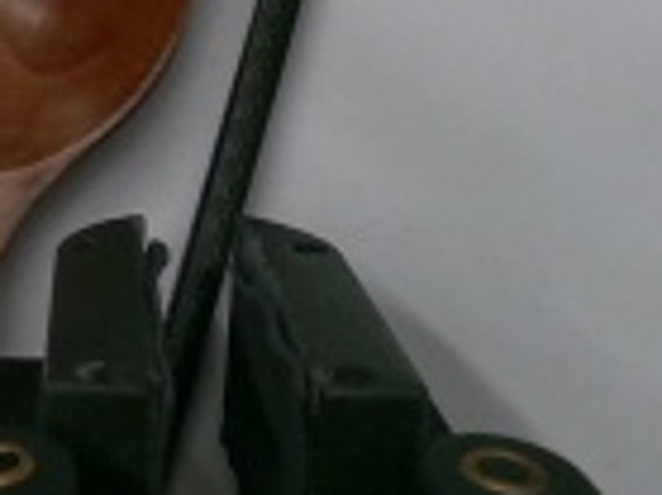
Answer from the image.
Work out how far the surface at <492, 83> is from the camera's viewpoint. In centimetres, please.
13.1cm
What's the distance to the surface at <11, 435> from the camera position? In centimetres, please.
6.9cm
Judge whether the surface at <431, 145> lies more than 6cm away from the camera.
yes
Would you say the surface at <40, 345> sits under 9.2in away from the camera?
yes
